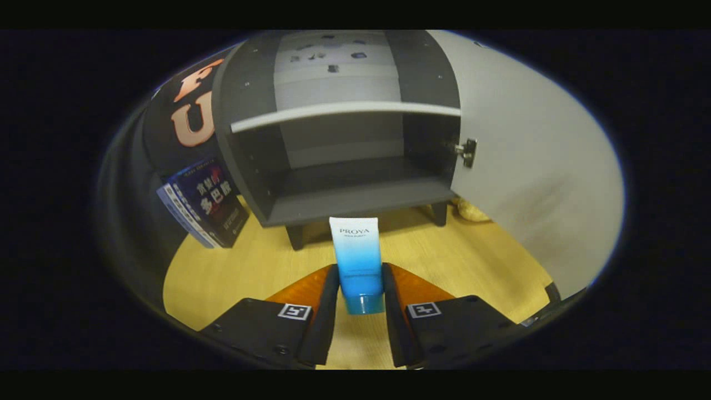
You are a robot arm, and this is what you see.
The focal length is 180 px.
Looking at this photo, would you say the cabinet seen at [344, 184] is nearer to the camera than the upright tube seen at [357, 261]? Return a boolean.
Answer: false
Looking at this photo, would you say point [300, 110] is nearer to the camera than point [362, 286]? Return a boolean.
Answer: false
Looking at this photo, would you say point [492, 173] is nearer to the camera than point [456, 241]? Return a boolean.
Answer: true
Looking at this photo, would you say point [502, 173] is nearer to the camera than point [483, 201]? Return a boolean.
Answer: true
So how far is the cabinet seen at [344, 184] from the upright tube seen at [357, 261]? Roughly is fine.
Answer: approx. 382mm
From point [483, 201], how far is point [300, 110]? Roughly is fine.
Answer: approx. 393mm
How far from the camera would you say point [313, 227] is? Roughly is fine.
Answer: approx. 545mm
